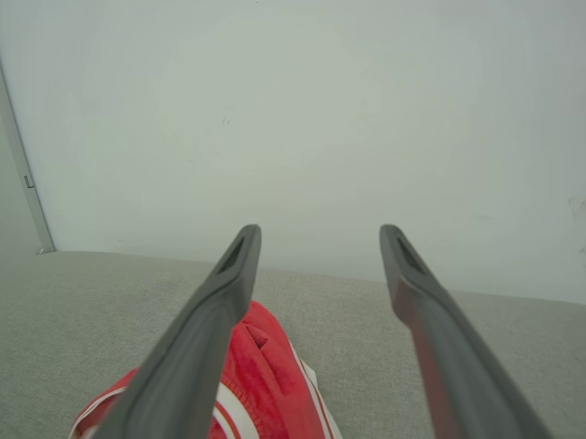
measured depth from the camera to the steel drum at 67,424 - not in frame
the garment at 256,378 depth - 0.222 m
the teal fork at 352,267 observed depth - teal fork not visible
